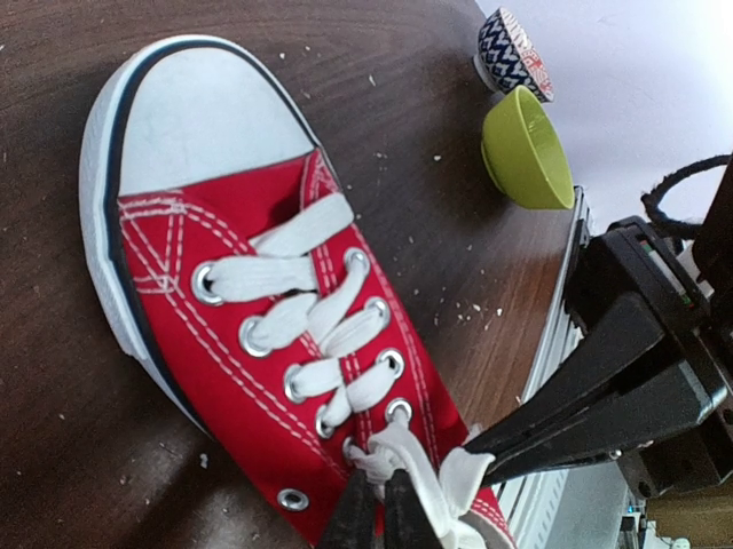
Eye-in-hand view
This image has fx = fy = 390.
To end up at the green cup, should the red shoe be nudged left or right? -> Right
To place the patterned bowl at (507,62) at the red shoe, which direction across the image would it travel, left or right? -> Left
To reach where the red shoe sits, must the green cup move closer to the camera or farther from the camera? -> Closer
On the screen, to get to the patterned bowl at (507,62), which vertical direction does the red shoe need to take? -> Up
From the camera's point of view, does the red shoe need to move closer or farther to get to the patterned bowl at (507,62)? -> Farther
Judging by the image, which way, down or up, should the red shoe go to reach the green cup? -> Up
